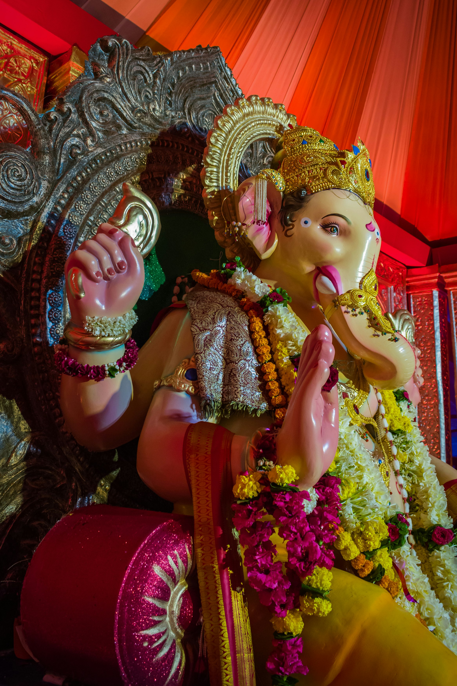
Prompt: Could you tell me whether the orange marigold garland at (255, 335) would fit into a gap 0.02 m wide? Reply YES or NO.
Response: NO

Prompt: Measure the gold bangle at (91, 339) for me, longest side. I need it in metres. Just the number.
Response: 0.13

Prompt: The pink flower garland at (297, 547): how wide? I need it in metres. Just the number.
Response: 0.17

Prompt: closer to camera: the pink flower garland at (297, 547) or the paisley patterned cloth at (224, 355)?
Response: pink flower garland

